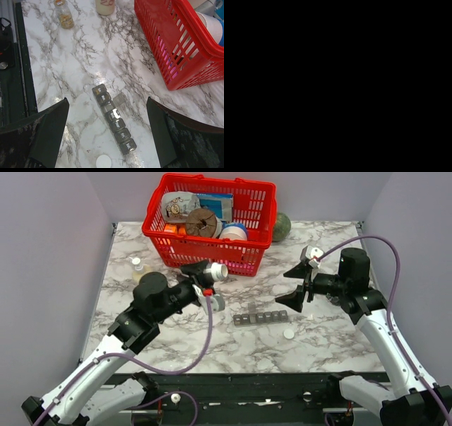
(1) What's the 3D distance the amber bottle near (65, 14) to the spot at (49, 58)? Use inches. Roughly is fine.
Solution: 7 inches
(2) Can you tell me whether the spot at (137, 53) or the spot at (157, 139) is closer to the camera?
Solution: the spot at (157, 139)
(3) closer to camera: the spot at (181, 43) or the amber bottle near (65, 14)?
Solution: the spot at (181, 43)
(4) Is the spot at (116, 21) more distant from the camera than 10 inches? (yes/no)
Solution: yes
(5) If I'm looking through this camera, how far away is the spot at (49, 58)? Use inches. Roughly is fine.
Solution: 19 inches
